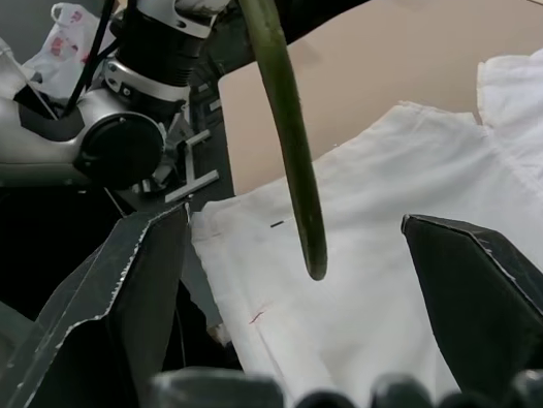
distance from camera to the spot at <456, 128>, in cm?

33

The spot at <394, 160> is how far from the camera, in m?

0.34

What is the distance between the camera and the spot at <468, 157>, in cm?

31

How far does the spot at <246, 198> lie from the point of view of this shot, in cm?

38

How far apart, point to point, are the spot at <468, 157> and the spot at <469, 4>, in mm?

267

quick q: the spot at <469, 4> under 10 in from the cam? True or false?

false

